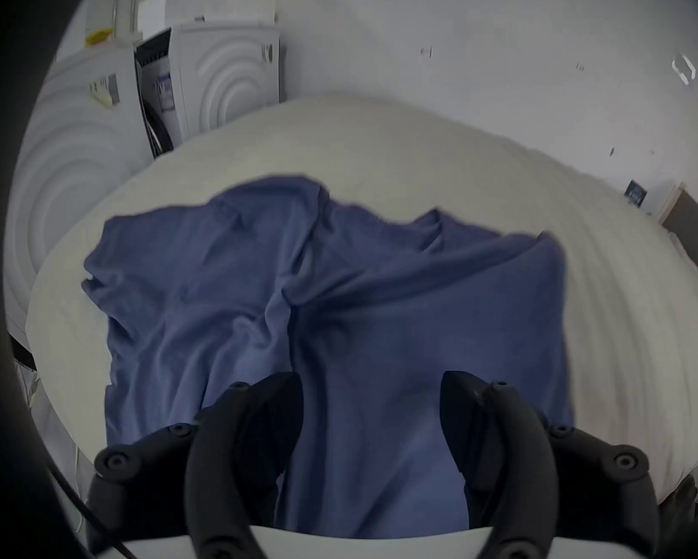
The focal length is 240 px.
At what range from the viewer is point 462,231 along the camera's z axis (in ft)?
0.82

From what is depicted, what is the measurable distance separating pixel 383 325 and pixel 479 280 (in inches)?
3.73

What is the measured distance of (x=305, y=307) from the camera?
0.17 meters

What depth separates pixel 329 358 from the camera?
159 mm

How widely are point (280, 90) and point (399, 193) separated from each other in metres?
1.08

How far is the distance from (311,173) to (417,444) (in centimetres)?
34.1

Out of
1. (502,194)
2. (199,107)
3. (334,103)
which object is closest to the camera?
(502,194)

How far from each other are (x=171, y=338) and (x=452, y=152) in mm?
555

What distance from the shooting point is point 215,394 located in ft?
0.46

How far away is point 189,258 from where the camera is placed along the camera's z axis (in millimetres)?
208

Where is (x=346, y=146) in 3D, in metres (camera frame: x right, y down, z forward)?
(-0.009, -0.239, 0.395)

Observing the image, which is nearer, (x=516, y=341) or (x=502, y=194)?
(x=516, y=341)

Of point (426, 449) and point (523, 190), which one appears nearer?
point (426, 449)

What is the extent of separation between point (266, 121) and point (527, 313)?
2.116 feet

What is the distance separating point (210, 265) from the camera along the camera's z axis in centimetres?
20.2

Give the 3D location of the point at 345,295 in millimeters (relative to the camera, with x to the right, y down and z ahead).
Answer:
(-3, 12, 179)

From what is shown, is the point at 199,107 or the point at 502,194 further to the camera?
the point at 199,107

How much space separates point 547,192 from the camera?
1.272 ft

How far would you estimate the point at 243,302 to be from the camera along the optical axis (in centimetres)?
17.2

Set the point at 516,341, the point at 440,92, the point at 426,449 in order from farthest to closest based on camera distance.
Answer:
the point at 440,92, the point at 516,341, the point at 426,449

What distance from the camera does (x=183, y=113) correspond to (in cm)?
45.8

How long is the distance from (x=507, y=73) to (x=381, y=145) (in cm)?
78.5

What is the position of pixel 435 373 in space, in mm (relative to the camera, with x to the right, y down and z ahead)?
(59, 66, 153)
